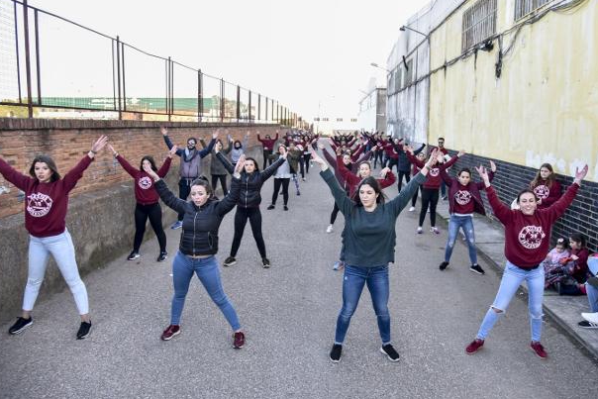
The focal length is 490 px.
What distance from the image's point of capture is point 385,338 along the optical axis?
482cm

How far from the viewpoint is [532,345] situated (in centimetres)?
500

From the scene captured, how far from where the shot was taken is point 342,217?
472 inches

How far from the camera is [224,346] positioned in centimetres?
498

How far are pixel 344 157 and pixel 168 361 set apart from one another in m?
6.07

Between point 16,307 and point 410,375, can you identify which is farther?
point 16,307

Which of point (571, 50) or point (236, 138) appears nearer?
point (571, 50)

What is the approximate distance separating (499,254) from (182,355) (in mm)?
6078

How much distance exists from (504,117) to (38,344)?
1026 centimetres

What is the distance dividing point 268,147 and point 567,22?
13.6 m

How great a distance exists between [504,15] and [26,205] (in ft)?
35.5

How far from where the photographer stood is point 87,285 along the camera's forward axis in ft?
22.6

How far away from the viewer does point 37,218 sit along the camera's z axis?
4.97 metres

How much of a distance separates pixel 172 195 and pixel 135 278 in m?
2.65

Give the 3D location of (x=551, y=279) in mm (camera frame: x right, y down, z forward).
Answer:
(3464, 1098, 6684)

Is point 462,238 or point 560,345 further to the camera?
point 462,238

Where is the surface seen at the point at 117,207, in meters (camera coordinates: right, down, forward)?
(-3.18, 0.14, 8.48)

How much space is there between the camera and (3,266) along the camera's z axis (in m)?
5.55

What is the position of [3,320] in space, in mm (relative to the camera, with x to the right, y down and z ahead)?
(-3354, 1371, 5489)

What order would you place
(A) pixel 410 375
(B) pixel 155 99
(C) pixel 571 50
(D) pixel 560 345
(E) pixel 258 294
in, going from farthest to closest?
(B) pixel 155 99, (C) pixel 571 50, (E) pixel 258 294, (D) pixel 560 345, (A) pixel 410 375

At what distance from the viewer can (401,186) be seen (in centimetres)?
1597

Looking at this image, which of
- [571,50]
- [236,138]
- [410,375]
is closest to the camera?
[410,375]

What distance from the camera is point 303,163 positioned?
21.0 m
